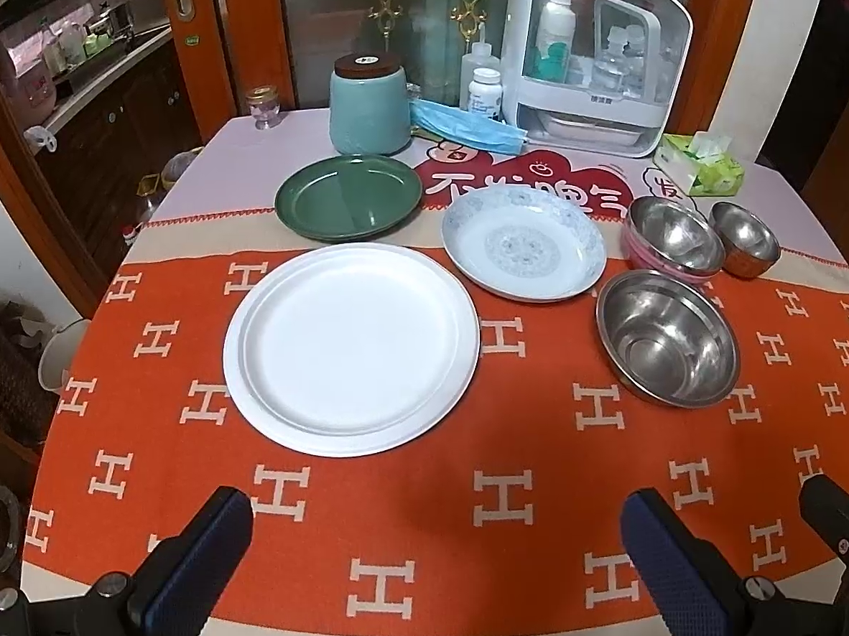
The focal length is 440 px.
How far back from the lens is the blue face mask? Roughly is fine.
=> 57 cm
Would the large white plate at pixel x=353, y=349 make it through a 50 cm-wide passage? Answer yes or no.
=> yes
Distance from camera: which is greater, the large white plate at pixel x=353, y=349 or the small steel bowl at pixel x=745, y=240?
=> the small steel bowl
the depth at the tissue pack? Roughly is fine.
=> 52 cm
Which is the more distant of the green plate at pixel x=349, y=197 and the large steel bowl at pixel x=666, y=338?
=> the green plate
Please estimate how far the small steel bowl at pixel x=745, y=240 lies from the teal jar at pixel x=368, y=105. Roughly is fine.
=> 53 cm
